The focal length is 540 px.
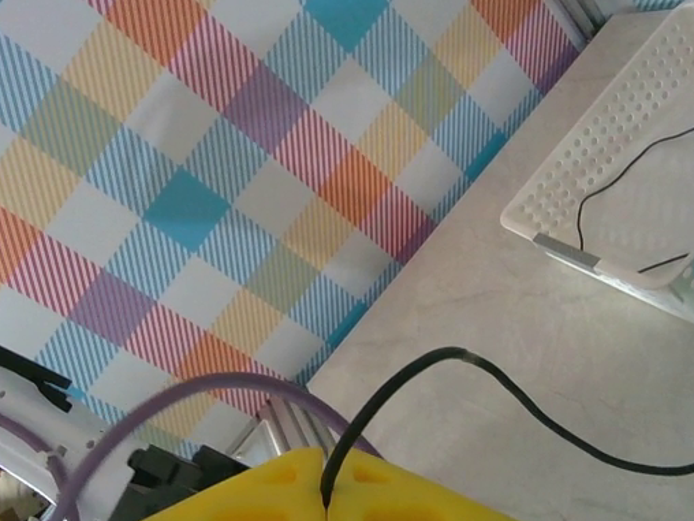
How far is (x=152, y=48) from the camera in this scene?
0.650m

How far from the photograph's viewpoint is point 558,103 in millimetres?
768

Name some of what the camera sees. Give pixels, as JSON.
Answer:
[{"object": "black strand", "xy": [433, 353]}, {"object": "thick purple cable", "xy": [228, 378]}]

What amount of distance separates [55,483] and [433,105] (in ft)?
2.242

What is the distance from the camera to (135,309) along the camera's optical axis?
2.433 feet

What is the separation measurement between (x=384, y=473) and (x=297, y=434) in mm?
720

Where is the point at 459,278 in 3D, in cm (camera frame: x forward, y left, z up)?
(70.5, -14.5, -2.3)

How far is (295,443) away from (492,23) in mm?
672

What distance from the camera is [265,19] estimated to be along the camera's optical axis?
0.687 meters

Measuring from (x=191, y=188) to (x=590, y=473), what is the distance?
1.847 ft

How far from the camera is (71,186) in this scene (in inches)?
26.13

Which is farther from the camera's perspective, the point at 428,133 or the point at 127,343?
the point at 428,133

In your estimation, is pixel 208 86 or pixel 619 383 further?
pixel 208 86

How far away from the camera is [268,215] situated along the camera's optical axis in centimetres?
76.8

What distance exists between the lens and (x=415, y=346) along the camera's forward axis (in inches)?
27.19

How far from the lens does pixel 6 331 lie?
2.256ft

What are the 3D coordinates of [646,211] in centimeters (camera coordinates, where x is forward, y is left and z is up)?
(55.4, -30.0, 4.9)

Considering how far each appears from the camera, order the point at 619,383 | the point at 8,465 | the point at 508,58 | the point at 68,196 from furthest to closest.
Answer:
the point at 508,58 > the point at 68,196 > the point at 619,383 > the point at 8,465
